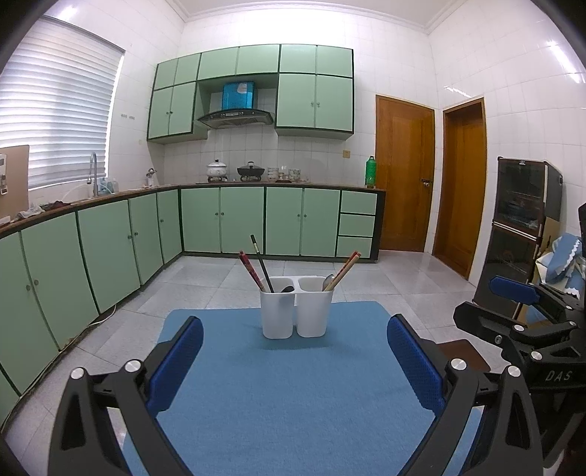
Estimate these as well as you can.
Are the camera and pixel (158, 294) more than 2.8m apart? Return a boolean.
False
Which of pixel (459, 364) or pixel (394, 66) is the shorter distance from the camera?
Pixel (459, 364).
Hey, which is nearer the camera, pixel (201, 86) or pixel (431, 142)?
Pixel (201, 86).
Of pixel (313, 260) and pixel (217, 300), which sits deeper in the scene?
Pixel (313, 260).
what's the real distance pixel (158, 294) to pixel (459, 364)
1.86m.
